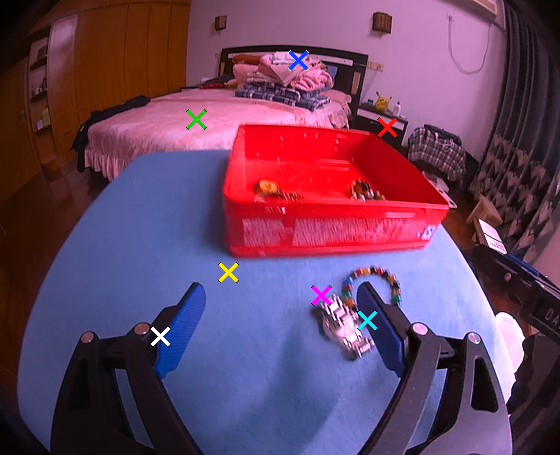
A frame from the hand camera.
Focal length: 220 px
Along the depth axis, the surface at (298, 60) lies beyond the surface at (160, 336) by 0.954m.
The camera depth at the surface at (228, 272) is 0.187m.
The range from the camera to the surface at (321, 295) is 0.178m.
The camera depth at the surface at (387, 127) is 1.593m.
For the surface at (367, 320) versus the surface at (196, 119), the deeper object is the surface at (196, 119).
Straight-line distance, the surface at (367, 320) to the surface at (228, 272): 0.129m.
